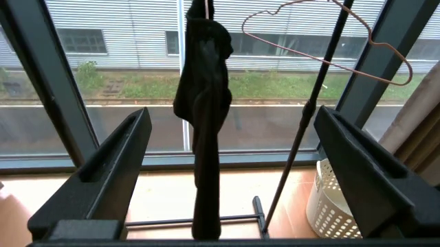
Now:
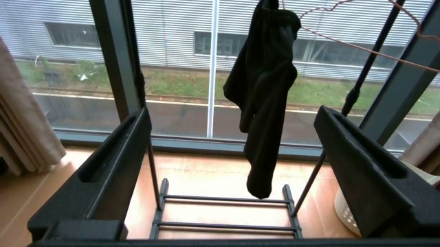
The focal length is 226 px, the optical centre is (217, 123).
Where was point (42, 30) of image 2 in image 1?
out of view
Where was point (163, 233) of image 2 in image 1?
out of view
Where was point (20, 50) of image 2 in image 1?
out of view
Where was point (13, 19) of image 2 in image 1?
out of view
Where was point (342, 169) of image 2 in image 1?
on the gripper
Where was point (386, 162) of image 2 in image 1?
on the gripper
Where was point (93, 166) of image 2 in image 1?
on the gripper
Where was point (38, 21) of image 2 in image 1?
out of view
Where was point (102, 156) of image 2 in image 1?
on the gripper
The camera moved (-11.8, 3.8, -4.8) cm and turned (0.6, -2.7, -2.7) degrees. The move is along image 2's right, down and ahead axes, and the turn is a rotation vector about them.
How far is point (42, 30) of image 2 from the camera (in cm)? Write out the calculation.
In image 1: out of view, so can't triangulate
Estimated depth ≈ 108.9 cm
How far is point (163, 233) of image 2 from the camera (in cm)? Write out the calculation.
In image 1: out of view, so can't triangulate
Estimated depth ≈ 107.6 cm
